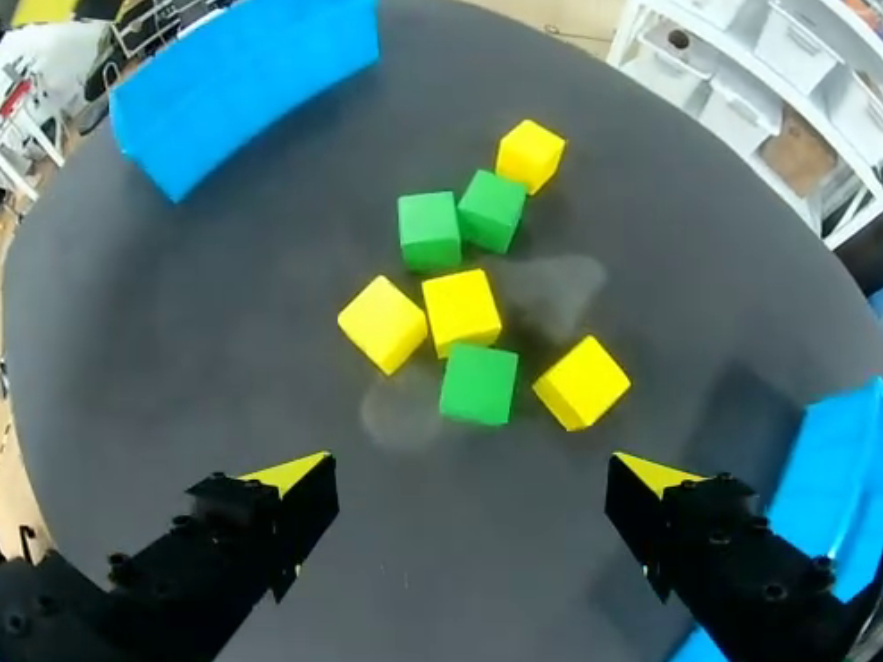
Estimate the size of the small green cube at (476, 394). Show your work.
Actual size ≈ 3.1 cm
Edge pixels: (472, 421), (485, 347)
Apparent size = √((485 − 472)² + (421 − 347)²) = 75 px
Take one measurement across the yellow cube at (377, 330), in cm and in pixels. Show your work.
Actual size ≈ 3.0 cm
Edge pixels: (360, 348), (409, 299)
Apparent size = √((409 − 360)² + (348 − 299)²) = 69 px
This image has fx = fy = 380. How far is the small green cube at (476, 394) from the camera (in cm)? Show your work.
Distance = focal length × actual size ÷ apparent size = 380 × 3.1 ÷ 75 = 15.7 cm
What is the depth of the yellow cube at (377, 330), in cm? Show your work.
Distance = focal length × actual size ÷ apparent size = 380 × 3.0 ÷ 69 = 16.5 cm
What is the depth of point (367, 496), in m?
0.163
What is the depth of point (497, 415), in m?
0.151
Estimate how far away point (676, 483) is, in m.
0.081
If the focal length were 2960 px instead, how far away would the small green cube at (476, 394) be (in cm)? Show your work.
Distance = focal length × actual size ÷ apparent size = 2960 × 3.1 ÷ 75 = 122.3 cm
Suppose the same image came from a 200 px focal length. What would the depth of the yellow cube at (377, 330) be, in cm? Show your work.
Distance = focal length × actual size ÷ apparent size = 200 × 3.0 ÷ 69 = 8.7 cm
